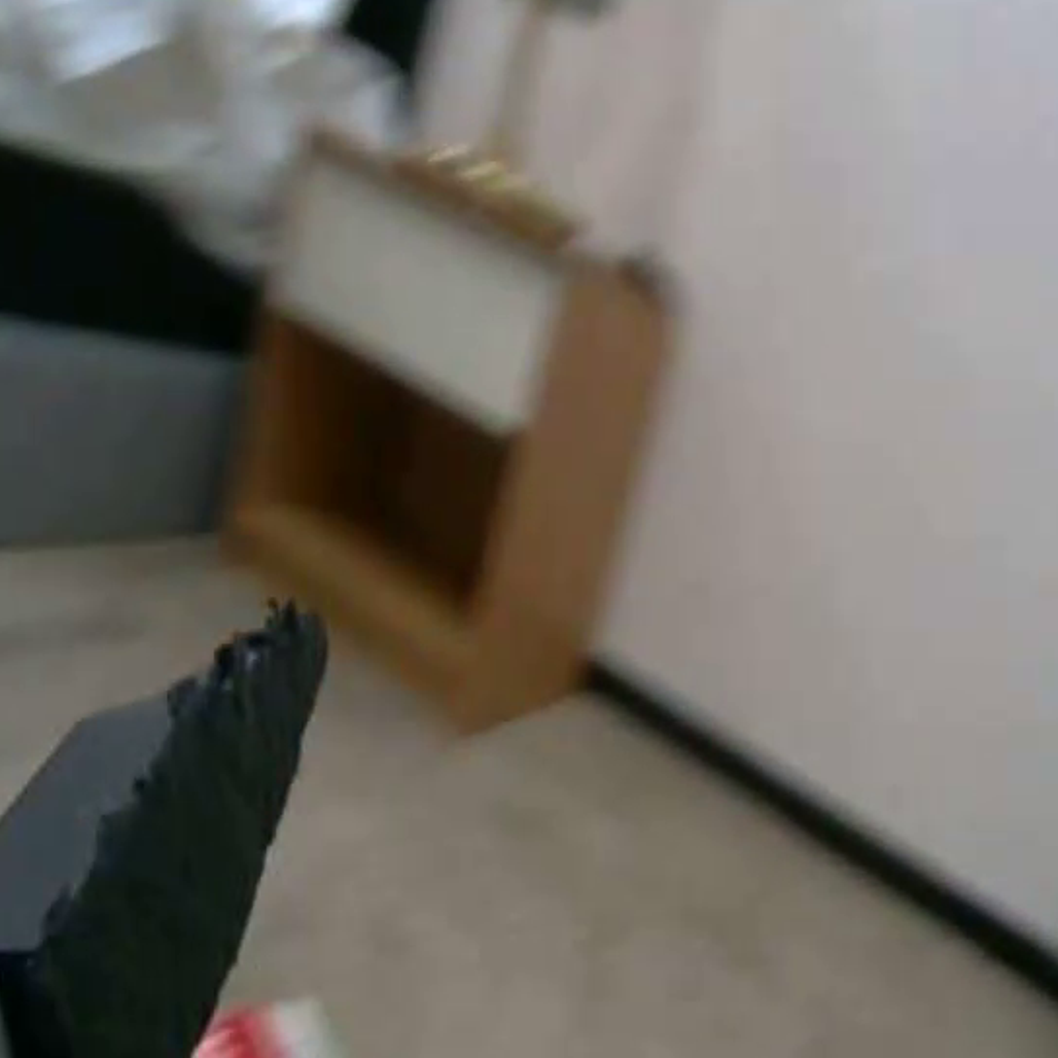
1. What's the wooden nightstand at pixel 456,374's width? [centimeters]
49.9
